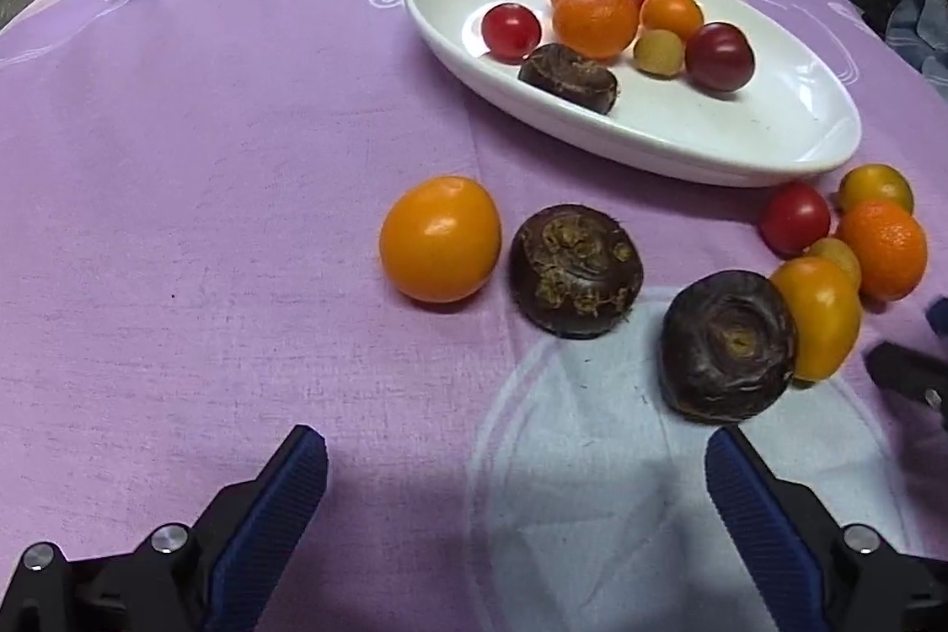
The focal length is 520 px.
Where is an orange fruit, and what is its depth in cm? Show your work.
Position in the image: (440, 239)
Edge pixels: (440, 177), (440, 302)
Size in pixels = 302 − 177 = 125 px
Real size ≈ 3.7 cm
Depth = focal length × real size / size in pixels = 520 × 3.7 / 125 = 15.4 cm
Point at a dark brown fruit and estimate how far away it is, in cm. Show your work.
Position in the image: (575, 270)
Edge pixels: (511, 245), (635, 297)
Size in pixels = √((635 − 511)² + (297 − 245)²) = 134 px
Real size ≈ 4.1 cm
Depth = focal length × real size / size in pixels = 520 × 4.1 / 134 = 15.9 cm
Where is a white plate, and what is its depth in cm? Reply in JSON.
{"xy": [791, 121], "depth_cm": 25.3}
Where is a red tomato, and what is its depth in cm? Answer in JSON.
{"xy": [796, 216], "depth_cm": 18.4}
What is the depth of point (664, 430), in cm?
14.5
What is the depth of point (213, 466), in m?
0.117
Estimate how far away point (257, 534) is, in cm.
7.7
